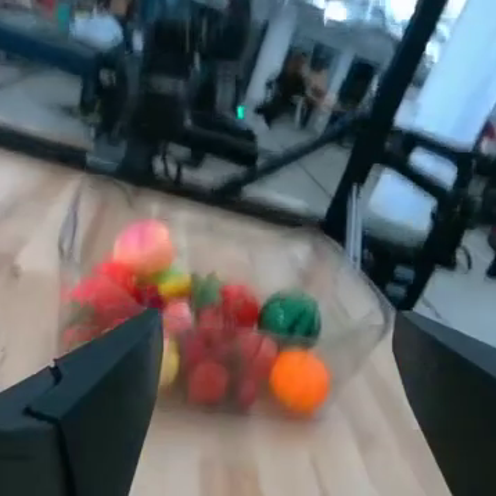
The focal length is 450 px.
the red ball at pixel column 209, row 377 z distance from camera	33.1 cm.
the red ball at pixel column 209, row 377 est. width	2.8 cm.
